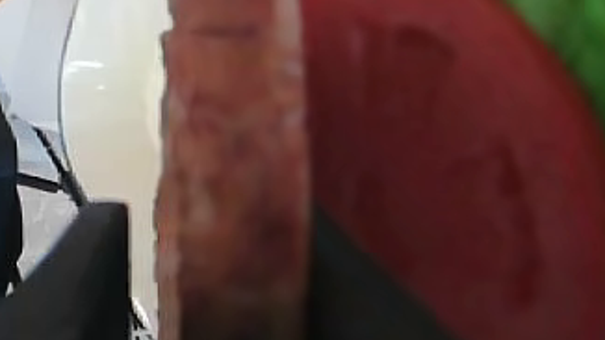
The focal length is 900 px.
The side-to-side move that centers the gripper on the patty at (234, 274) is 0.4cm to the right.
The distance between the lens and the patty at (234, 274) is 9.9cm.
